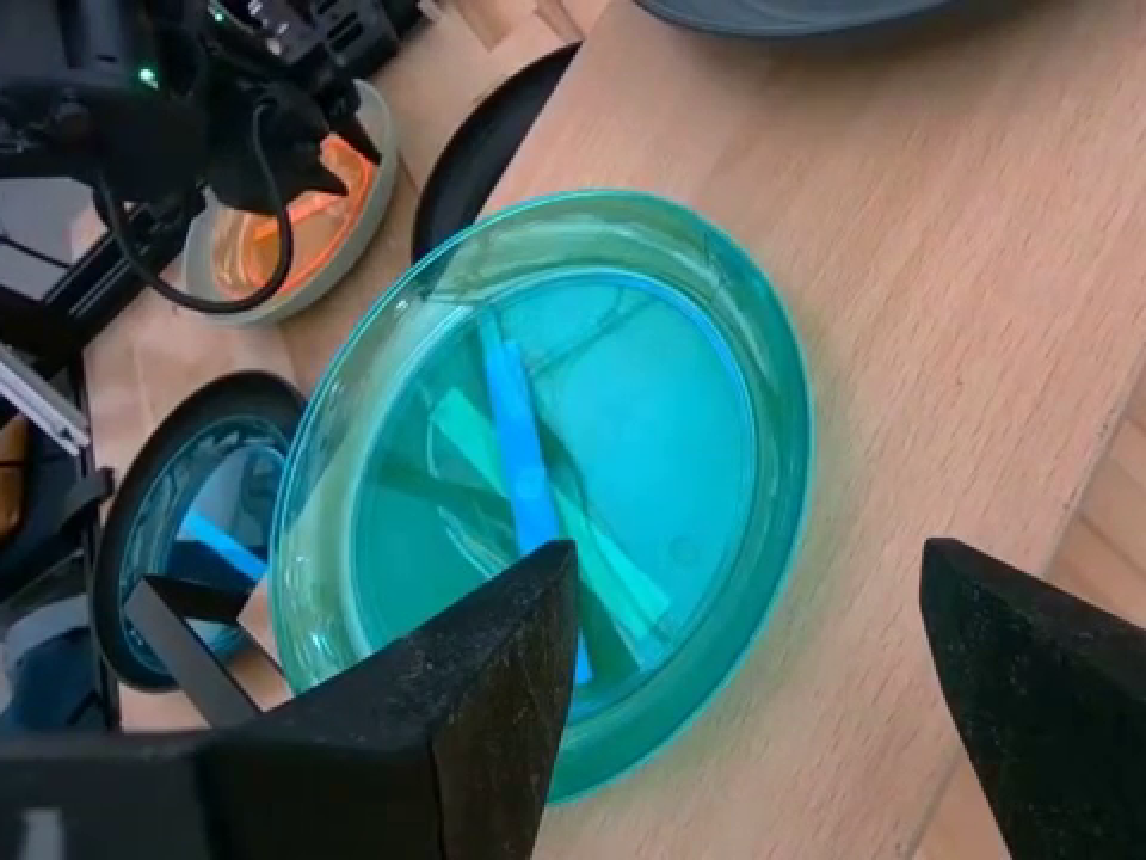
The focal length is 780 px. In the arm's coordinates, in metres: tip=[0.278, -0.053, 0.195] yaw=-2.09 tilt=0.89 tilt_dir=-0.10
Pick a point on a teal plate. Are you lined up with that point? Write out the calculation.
Teal plate: pixel (550, 478)
Going straight down, the gripper lands at: (875, 639)
Offset right in the picture ≈ -0.080 m
Offset up in the picture ≈ 0.047 m
Picture right, in the arm's axes = (cos(yaw), sin(yaw)) = (cos(-2.09), sin(-2.09)) = (-0.496, -0.868)
Picture up, in the arm's axes = (-sin(yaw), cos(yaw)) = (0.868, -0.496)
Move = offset right × picture right + offset up × picture up = -0.080 × (-0.496, -0.868) + 0.047 × (0.868, -0.496) = (0.080, 0.046) m
New position = tip + move = (0.278, -0.053) + (0.080, 0.046) = (0.358, -0.007) m
Distance to move = √(0.080² + 0.046²) = 0.092 m
Lined up (within 0.02 m)? 0.092 ≥ 0.02, so no
